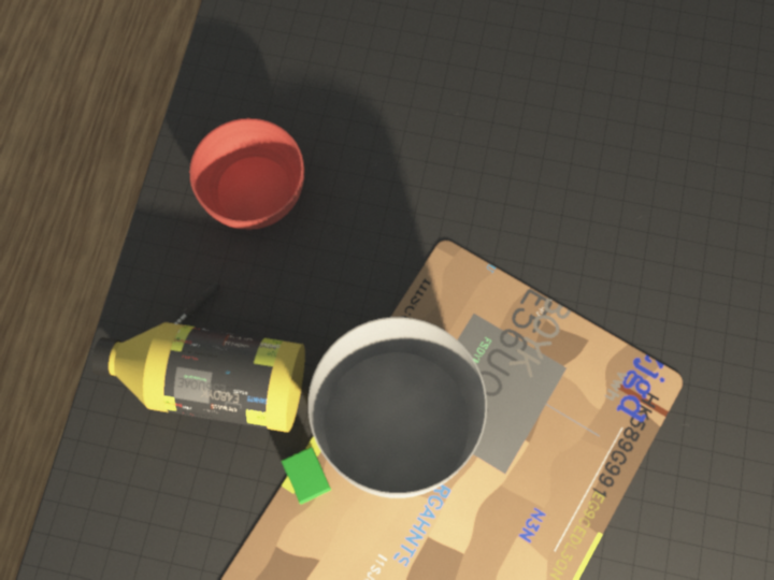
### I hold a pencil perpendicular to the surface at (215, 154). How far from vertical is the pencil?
70°

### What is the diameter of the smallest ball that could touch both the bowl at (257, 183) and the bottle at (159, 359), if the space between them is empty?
89 millimeters

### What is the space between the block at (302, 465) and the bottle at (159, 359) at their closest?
19 millimeters

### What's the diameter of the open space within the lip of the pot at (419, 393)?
123 millimeters

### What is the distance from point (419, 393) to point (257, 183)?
232 millimeters

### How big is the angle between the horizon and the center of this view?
73°

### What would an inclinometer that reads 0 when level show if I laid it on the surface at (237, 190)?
0°

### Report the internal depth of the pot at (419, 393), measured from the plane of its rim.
92 millimeters

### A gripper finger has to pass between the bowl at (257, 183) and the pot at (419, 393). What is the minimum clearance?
129 millimeters

